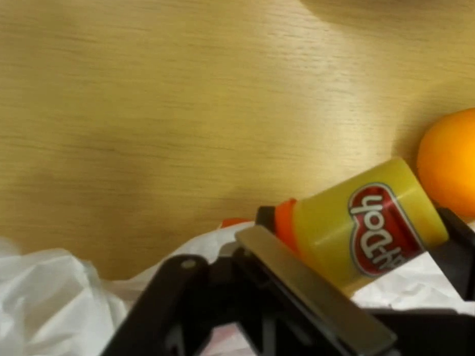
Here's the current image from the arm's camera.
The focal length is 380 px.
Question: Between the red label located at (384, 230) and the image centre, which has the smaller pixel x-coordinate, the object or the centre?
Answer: the centre

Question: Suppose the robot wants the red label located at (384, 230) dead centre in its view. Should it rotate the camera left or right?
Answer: right

